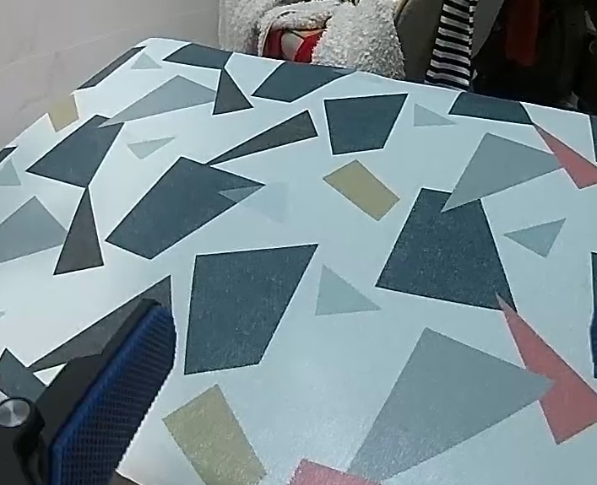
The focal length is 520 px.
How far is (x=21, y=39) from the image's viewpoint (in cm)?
109.0

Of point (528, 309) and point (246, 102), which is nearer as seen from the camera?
point (528, 309)

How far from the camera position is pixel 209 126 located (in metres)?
0.638

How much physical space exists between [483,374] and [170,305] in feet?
0.854

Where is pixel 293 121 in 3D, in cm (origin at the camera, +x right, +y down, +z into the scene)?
(-0.8, -15.0, 63.3)

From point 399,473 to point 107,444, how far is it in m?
0.275

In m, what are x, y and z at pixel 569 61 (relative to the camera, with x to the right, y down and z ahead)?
(0.647, -0.425, 1.071)

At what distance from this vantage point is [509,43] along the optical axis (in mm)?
974

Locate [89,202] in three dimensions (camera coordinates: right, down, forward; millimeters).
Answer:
(-234, -37, 546)

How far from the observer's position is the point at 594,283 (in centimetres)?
40.4

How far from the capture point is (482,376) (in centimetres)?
36.1

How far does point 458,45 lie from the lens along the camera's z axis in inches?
32.55

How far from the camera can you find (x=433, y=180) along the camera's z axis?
1.741ft

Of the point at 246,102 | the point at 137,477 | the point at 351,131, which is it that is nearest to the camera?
the point at 137,477

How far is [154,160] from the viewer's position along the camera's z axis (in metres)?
0.591

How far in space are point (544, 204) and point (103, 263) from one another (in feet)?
1.447

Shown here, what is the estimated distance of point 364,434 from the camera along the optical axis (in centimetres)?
34.3

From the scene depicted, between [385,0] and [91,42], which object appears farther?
[91,42]

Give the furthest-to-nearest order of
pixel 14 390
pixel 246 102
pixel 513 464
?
1. pixel 246 102
2. pixel 14 390
3. pixel 513 464

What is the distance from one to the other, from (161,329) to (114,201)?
1.529ft

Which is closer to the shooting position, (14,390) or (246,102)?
(14,390)

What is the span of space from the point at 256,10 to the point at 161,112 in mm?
477

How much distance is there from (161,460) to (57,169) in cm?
39.8
